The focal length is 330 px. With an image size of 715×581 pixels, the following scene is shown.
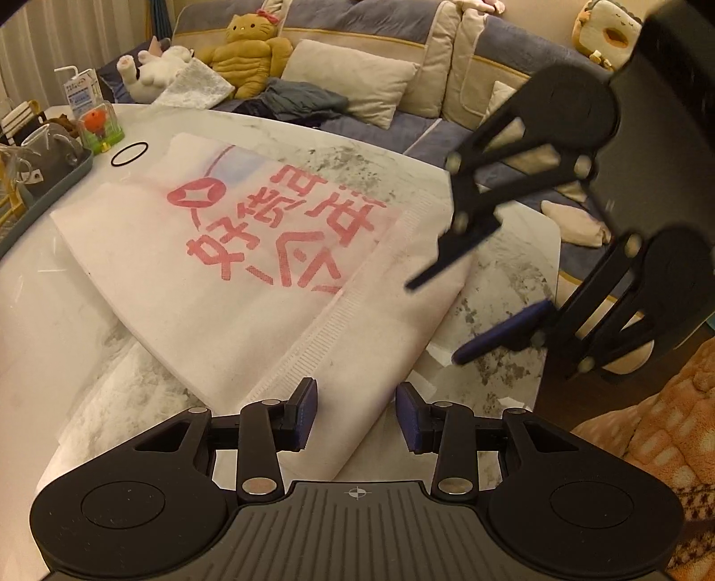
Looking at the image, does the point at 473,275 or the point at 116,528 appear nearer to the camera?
the point at 116,528

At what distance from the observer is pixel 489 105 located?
879 mm

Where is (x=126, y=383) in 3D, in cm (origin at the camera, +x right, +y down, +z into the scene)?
(-13.7, 4.3, 16.1)

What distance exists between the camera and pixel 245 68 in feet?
3.441

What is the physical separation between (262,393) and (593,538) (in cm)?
15.0

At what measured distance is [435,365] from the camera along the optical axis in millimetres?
181

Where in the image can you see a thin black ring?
(130, 154)

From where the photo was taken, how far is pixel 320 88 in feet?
3.130

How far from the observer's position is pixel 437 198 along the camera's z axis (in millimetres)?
265

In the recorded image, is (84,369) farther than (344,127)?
No

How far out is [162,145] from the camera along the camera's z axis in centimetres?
31.4

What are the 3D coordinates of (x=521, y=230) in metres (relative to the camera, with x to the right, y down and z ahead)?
(0.141, -0.068, 0.255)

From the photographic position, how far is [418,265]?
212 mm

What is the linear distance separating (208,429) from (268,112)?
107.3cm

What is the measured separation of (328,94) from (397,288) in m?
1.031

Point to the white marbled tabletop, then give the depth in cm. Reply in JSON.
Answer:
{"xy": [505, 286], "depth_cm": 21.9}

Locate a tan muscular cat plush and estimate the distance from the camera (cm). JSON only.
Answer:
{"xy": [250, 54], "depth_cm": 102.0}

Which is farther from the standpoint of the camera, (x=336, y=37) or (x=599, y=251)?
(x=336, y=37)

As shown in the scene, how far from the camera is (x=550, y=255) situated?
24.2cm

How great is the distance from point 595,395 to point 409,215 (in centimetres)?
96.2
